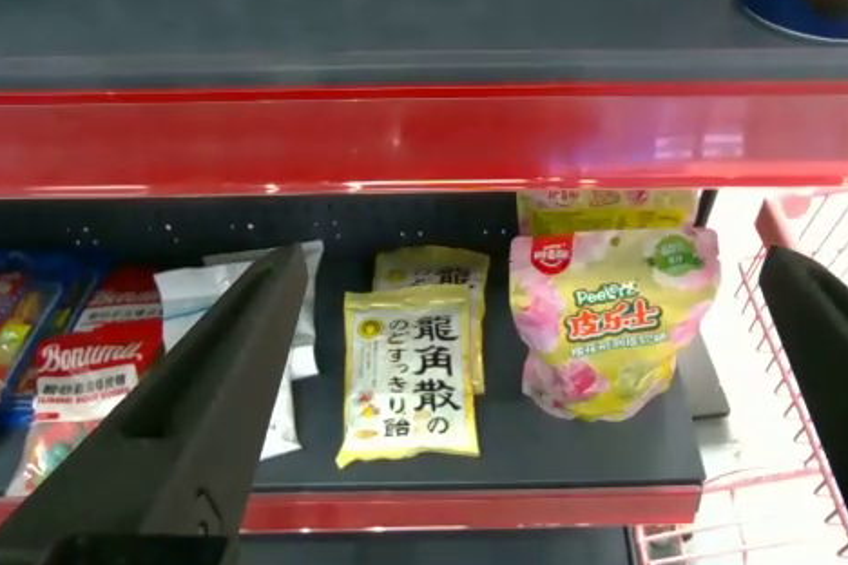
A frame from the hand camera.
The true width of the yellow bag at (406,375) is 4.8 in.
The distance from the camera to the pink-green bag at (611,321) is 19.5 in.
